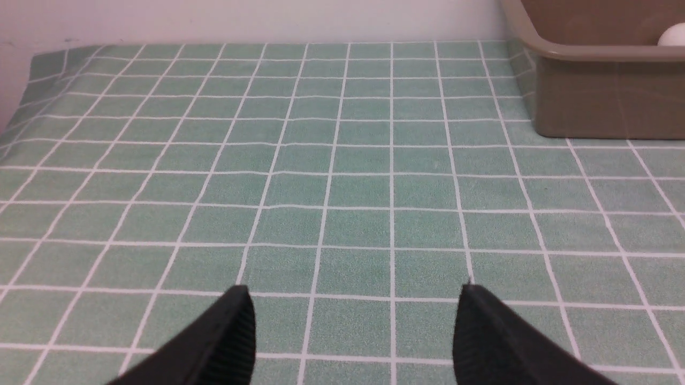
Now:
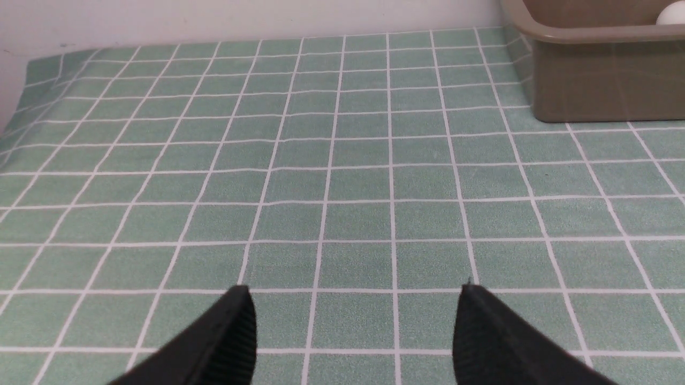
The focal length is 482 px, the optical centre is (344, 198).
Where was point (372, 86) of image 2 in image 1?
[375, 94]
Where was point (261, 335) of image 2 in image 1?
[258, 339]
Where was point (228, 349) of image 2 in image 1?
on the gripper
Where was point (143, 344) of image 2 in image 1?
[139, 344]
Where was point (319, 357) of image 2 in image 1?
[315, 364]
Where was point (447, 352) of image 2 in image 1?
[443, 361]
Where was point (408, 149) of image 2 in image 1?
[409, 158]
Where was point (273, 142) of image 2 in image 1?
[274, 146]
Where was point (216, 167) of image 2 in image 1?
[217, 168]
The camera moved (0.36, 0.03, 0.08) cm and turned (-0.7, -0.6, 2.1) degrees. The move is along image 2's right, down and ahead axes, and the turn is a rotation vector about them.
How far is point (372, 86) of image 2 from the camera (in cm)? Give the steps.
Same point in image 1: (375, 94)
Lens distortion: small
Corrected for the turn = (375, 94) rotated by (0.7, 0.6, -2.1) degrees = (376, 87)
Parallax in x = 376 - 372 = 4 px, too small to triangulate
Depth ~ 46.7 cm
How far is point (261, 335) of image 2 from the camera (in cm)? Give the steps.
Same point in image 1: (258, 339)
Lens distortion: small
Corrected for the turn = (258, 339) rotated by (0.7, 0.6, -2.1) degrees = (269, 335)
Parallax in x = 269 - 261 = 8 px, too small to triangulate
Depth ~ 27.2 cm
